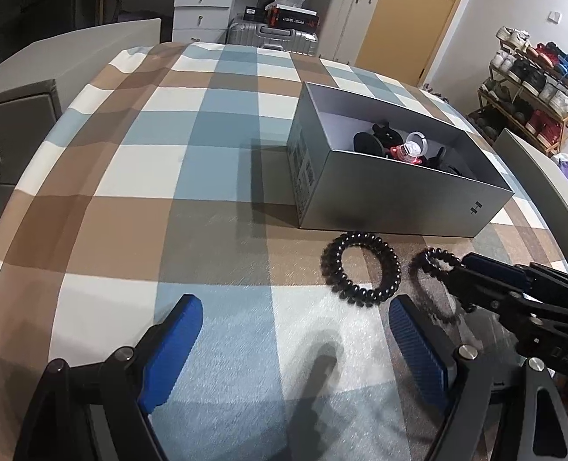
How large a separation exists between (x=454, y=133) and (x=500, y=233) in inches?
4.94

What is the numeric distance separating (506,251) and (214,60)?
1.559 feet

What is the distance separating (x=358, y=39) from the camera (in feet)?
4.237

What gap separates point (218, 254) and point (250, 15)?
1500 mm

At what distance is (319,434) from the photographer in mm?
101

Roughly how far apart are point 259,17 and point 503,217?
4.798ft

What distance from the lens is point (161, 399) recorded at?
0.224 feet

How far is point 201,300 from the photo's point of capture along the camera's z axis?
0.134 m

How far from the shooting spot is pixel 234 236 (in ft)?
0.534

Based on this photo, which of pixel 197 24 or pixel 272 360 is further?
pixel 197 24

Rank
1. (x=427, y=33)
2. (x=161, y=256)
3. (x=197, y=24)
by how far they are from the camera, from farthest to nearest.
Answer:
(x=427, y=33)
(x=197, y=24)
(x=161, y=256)

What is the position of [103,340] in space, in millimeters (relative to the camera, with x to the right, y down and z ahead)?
(-92, 56, 106)

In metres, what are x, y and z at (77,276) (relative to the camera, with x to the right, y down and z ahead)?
(-0.121, 0.027, 0.121)

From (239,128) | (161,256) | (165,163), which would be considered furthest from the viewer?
(239,128)

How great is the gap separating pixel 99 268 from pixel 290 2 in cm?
175.1

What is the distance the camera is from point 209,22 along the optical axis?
1168mm

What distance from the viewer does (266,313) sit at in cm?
13.7

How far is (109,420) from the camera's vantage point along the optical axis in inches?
1.71

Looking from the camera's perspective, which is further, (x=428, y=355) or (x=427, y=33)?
(x=427, y=33)

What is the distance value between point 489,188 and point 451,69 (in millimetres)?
2394

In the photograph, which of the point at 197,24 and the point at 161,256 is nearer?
the point at 161,256

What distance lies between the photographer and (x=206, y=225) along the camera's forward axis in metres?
0.163

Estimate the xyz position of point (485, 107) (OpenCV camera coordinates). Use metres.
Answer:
(1.319, -0.814, 1.266)
